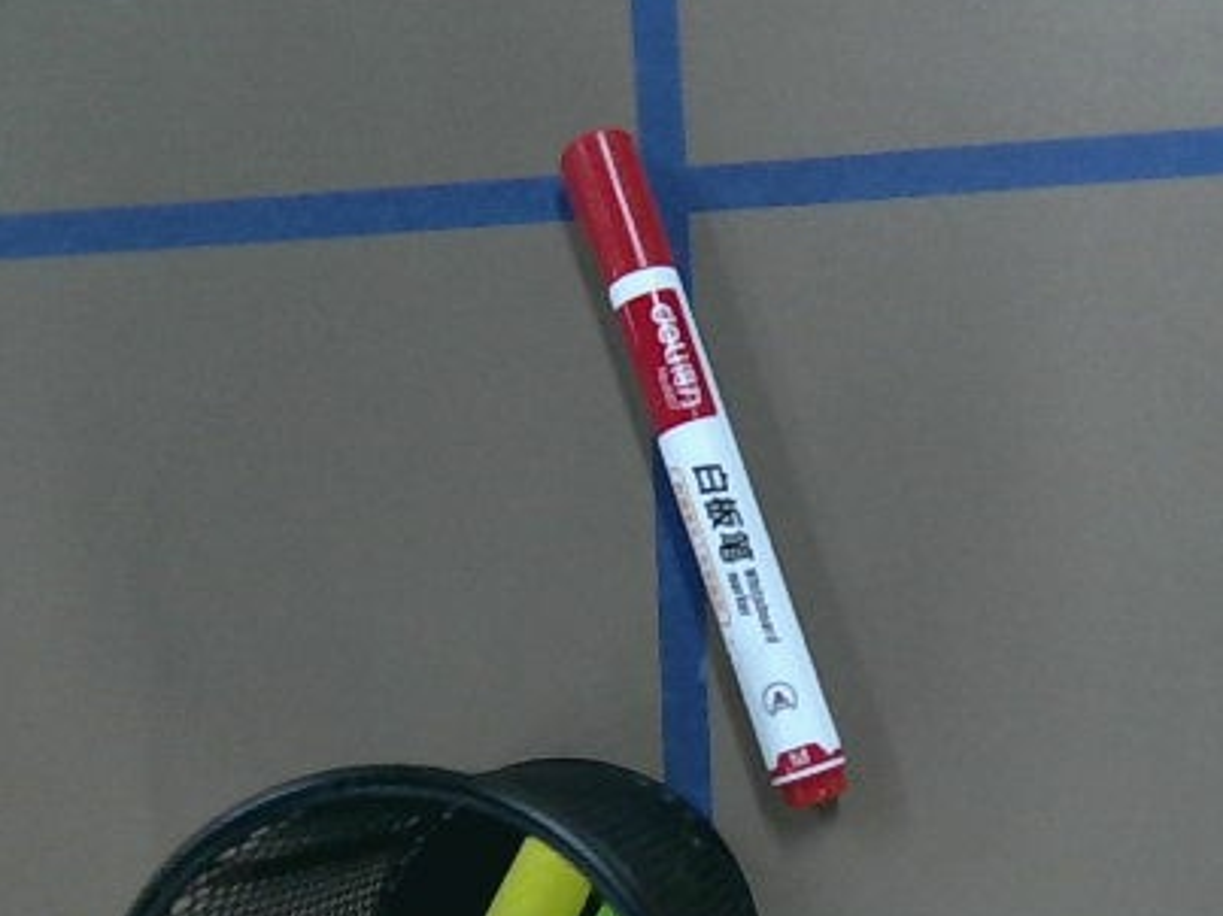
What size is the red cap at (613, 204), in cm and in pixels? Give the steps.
Physical size: about 3.0 cm
Opposite edges: (589, 135), (637, 269)
Size in the image = sqrt((637 - 589)^2 + (269 - 135)^2) = 142 px
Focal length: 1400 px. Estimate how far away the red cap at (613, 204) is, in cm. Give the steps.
Distance from the camera = focal length * physical size / size in the image = 1400 * 3.0 / 142 = 29.6 cm
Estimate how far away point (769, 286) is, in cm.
29.1
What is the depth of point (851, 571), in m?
0.287
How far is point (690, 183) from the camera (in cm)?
29.3
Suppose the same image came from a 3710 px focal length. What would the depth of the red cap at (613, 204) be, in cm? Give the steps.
Distance from the camera = focal length * physical size / size in the image = 3710 * 3.0 / 142 = 78.4 cm
